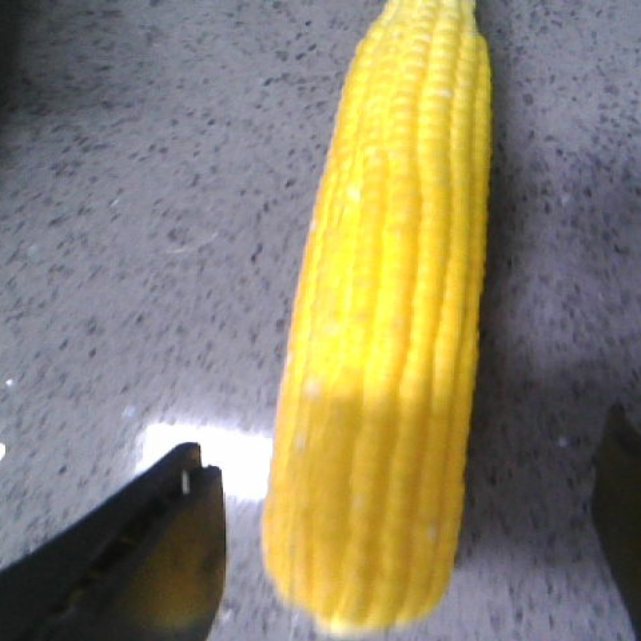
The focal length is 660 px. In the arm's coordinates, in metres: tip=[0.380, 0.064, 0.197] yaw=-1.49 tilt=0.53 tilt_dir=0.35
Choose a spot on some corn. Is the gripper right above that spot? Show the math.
Corn: pixel (362, 510)
Where the gripper would land: (436, 462)
Error right in the picture ≈ -0.017 m
Error up in the picture ≈ -0.011 m
Picture right, in the arm's axes = (cos(yaw), sin(yaw)) = (cos(-1.49), sin(-1.49)) = (0.081, -0.997)
Picture up, in the arm's axes = (-sin(yaw), cos(yaw)) = (0.997, 0.081)
Move = error right × picture right + error up × picture up = -0.017 × (0.081, -0.997) + (-0.011) × (0.997, 0.081) = (-0.012, 0.016) m
New position = tip + move = (0.380, 0.064) + (-0.012, 0.016) = (0.368, 0.080) m
Distance to move = √((-0.012)² + 0.016²) = 0.02000 m
Lined up (within 0.02 m)? 0.02000 ≥ 0.02, so no
